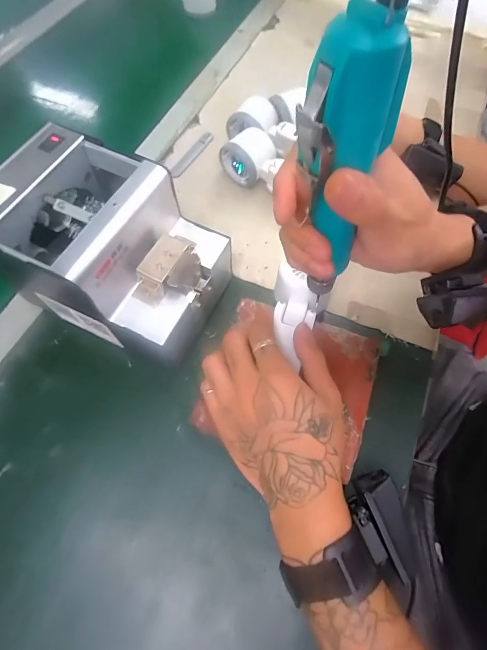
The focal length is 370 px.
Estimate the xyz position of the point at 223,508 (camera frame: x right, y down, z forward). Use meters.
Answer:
(-0.014, 0.152, 0.337)

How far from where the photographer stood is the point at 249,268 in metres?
0.43

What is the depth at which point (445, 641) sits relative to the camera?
0.40m

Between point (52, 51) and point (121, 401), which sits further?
point (52, 51)

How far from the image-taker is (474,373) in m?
0.51

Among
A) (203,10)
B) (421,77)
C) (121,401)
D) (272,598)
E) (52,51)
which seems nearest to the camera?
(272,598)

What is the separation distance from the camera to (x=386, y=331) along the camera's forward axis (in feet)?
1.30

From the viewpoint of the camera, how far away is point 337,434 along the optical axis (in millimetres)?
279

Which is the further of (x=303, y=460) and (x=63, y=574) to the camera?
(x=63, y=574)

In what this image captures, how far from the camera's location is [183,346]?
401 mm

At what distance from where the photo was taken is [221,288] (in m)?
0.42

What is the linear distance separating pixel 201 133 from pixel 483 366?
1102 millimetres

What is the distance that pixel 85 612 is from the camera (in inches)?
12.33

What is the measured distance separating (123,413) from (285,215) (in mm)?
258

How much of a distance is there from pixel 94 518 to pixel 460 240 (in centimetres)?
36.3

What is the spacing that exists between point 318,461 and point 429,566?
0.28m

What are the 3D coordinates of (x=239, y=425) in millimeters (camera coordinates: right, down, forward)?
(-1, 72, 291)

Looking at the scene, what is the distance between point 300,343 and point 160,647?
0.801 ft

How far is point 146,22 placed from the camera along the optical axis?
1.14 metres

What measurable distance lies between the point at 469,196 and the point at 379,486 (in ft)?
1.13

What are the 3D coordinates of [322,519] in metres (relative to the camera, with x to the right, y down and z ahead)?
(0.057, 0.132, 0.271)

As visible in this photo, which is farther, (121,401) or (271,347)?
(121,401)

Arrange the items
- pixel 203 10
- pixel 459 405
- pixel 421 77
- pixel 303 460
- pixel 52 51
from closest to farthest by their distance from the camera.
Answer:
pixel 303 460
pixel 459 405
pixel 421 77
pixel 203 10
pixel 52 51
